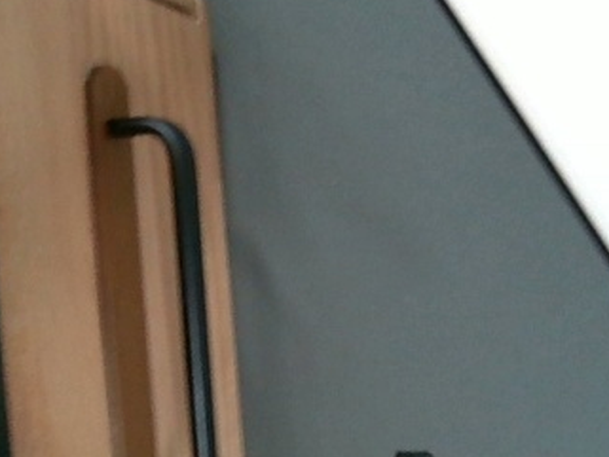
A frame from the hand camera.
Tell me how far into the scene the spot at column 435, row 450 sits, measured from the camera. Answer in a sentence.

That's 39.8 centimetres.

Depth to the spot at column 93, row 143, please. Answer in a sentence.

The spot at column 93, row 143 sits about 26.0 centimetres away.

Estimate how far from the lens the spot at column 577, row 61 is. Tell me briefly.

Maybe 36.1 centimetres.

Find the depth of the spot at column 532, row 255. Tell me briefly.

Approximately 37.6 centimetres.

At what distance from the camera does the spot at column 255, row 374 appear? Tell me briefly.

41.9 centimetres or so.

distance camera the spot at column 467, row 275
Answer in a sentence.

It's about 38.5 centimetres away.

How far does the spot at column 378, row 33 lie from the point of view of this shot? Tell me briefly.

Maybe 38.2 centimetres.

